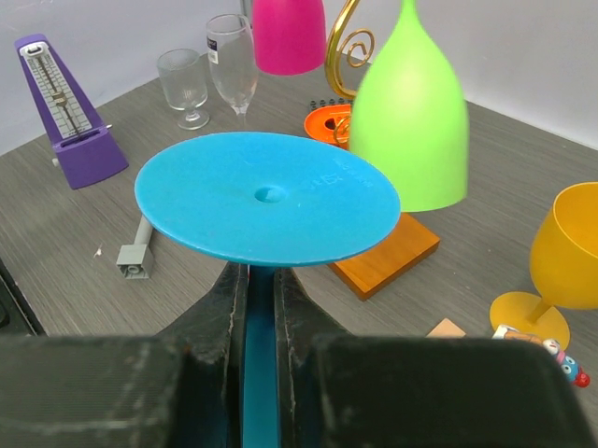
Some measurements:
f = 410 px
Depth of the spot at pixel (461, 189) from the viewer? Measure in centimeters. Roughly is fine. Depth: 28 cm.
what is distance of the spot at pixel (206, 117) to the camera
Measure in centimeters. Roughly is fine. I'd estimate 68 cm.
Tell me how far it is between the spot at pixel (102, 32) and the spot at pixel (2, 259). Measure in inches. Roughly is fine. It's about 19 in.
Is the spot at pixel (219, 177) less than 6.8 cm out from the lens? Nope.
